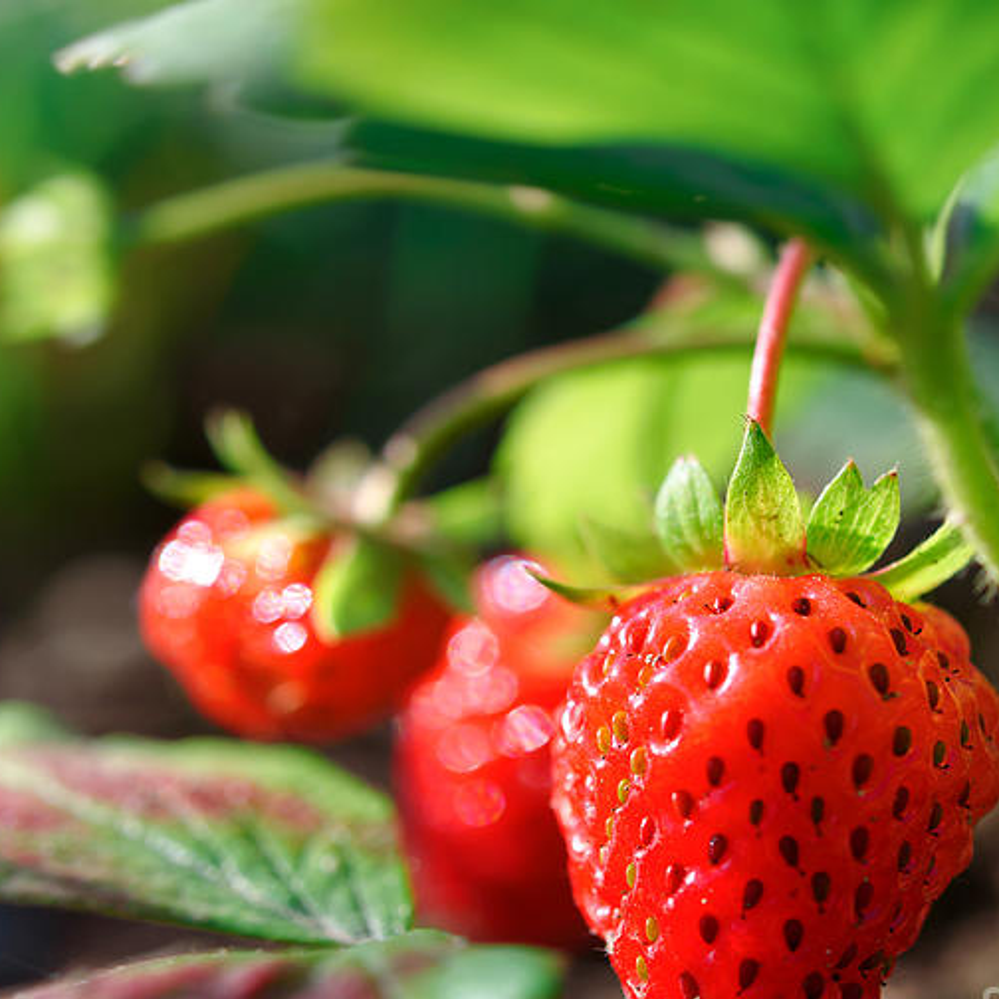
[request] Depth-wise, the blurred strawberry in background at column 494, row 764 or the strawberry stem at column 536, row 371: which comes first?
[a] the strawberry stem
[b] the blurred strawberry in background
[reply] a
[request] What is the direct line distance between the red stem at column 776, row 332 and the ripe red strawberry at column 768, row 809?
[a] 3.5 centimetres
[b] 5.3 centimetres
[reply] a
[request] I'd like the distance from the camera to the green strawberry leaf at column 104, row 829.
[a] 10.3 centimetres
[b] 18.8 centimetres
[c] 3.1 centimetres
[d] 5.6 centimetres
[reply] b
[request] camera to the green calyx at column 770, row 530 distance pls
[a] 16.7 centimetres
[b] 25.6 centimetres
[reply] a
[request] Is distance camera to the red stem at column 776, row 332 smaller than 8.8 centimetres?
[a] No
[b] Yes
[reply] a
